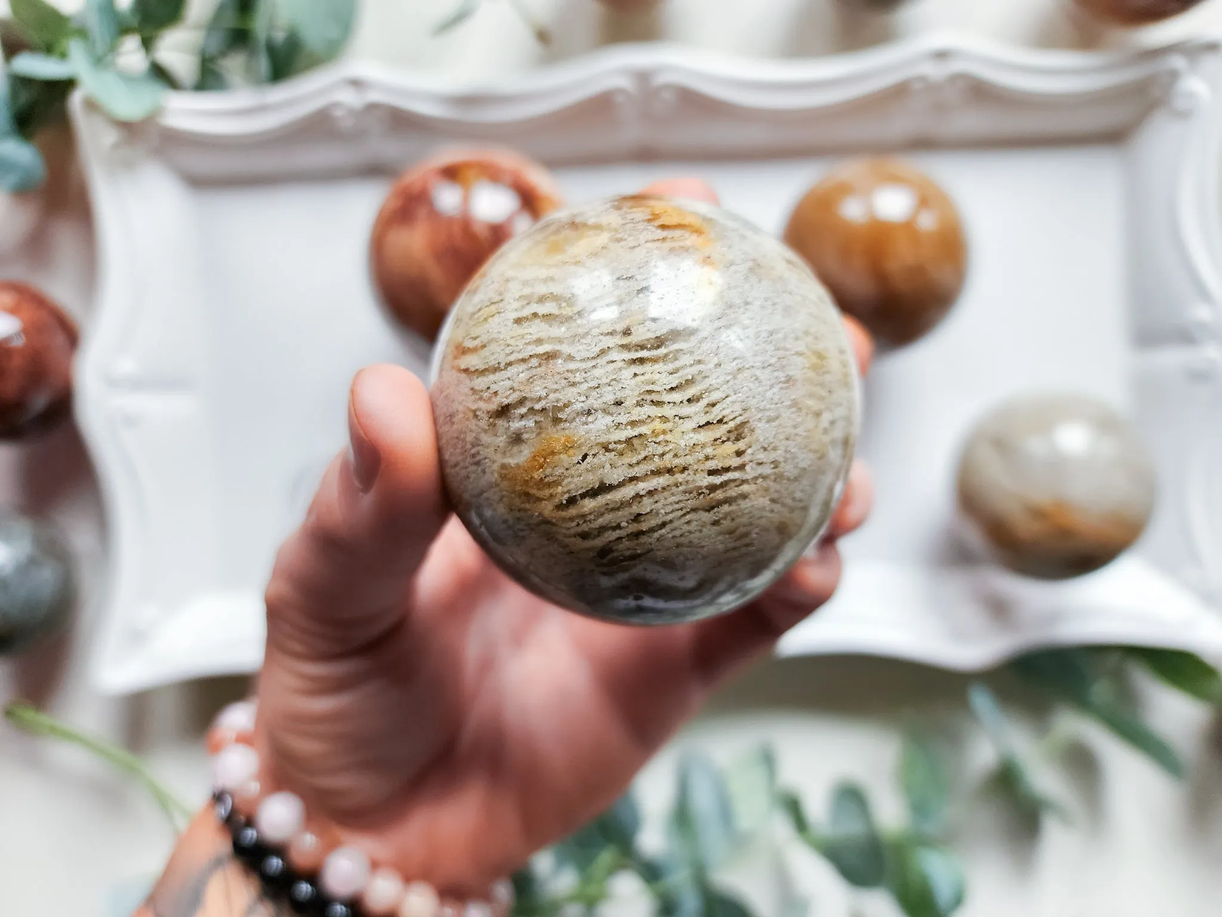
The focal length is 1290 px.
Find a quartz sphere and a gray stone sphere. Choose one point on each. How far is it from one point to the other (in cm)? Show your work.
Quartz sphere: pixel (645, 409), depth: about 23.6 cm
Gray stone sphere: pixel (1056, 486), depth: about 36.3 cm
Offset across the image: about 12.1 cm
Depth offset = 36.3 - 23.6 = 12.7 cm
Distance = sqrt(offset across the image^2 + depth offset^2) = sqrt(12.1^2 + 12.7^2) = 17.5 cm
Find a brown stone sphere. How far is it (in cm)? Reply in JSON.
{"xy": [451, 227], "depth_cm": 35.4}
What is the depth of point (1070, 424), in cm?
37.0
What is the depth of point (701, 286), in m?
0.242
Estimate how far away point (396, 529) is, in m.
0.253
